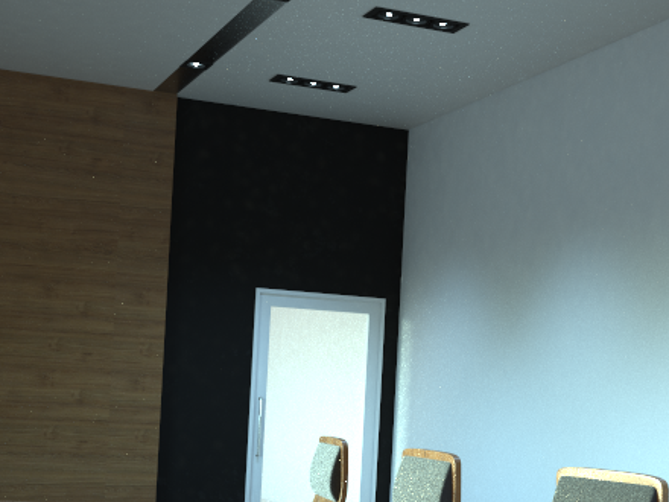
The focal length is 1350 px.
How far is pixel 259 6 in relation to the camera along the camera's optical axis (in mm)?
8902

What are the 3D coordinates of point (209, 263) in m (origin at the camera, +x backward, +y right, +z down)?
(-11.72, -1.06, 0.12)

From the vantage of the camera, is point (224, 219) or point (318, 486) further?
point (224, 219)

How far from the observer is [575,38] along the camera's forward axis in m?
9.02

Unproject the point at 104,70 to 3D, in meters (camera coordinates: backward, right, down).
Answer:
(-11.00, -1.78, -1.39)

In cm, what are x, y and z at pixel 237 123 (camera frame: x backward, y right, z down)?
(-1191, -81, -108)

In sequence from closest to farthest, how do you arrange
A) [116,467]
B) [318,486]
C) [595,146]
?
1. [318,486]
2. [595,146]
3. [116,467]

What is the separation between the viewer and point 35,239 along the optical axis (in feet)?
36.7

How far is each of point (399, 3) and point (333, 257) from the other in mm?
3891

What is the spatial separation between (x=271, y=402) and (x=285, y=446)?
1.34 ft

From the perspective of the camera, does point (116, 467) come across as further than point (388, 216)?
No

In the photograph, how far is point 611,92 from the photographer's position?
899 centimetres

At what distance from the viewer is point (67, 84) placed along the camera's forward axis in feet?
37.3

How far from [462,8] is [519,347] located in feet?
8.74

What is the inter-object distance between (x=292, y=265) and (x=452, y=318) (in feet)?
5.35

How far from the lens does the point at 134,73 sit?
11018 millimetres

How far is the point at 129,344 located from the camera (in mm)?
11342

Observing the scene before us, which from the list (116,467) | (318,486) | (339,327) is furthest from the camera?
(339,327)

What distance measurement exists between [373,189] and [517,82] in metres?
2.30

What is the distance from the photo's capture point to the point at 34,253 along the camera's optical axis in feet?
36.6

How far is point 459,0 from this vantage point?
840cm

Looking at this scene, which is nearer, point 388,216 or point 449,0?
point 449,0

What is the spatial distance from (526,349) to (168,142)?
145 inches
